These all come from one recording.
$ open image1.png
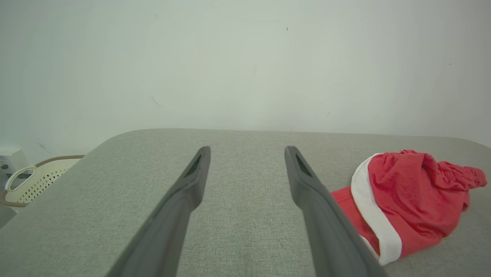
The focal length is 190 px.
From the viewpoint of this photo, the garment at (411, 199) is 0.217 m away.
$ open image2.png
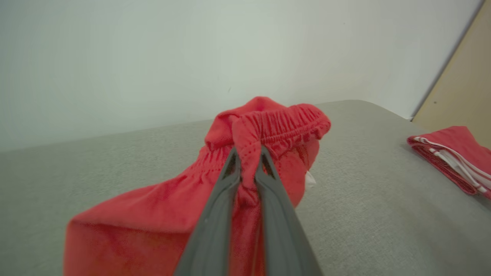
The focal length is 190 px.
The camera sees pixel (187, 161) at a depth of 0.277 m.
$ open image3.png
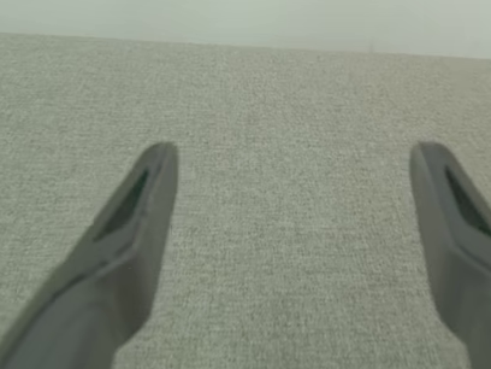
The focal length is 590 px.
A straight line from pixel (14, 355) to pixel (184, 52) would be 0.298 m long.
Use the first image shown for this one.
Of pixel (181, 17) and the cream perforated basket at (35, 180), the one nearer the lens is pixel (181, 17).
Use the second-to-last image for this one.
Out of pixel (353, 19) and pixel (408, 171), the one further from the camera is pixel (353, 19).
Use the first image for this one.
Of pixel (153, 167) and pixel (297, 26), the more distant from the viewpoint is pixel (297, 26).
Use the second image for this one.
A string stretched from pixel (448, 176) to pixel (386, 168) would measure 0.112 m.
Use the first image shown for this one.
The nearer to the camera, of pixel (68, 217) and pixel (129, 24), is pixel (68, 217).
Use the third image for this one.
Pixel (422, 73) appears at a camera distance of 0.343 m.
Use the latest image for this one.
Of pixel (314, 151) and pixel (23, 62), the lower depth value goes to pixel (314, 151).
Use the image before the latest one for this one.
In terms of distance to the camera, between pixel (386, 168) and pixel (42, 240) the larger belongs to pixel (386, 168).
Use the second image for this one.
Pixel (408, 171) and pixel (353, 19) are 0.497 m apart.
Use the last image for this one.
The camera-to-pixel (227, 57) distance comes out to 0.348 m.
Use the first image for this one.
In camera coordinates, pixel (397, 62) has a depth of 0.545 m.
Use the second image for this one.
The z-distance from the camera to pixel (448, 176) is 0.305 m.
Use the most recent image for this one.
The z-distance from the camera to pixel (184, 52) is 0.352 m.
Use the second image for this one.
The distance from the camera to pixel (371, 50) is 0.667 m.
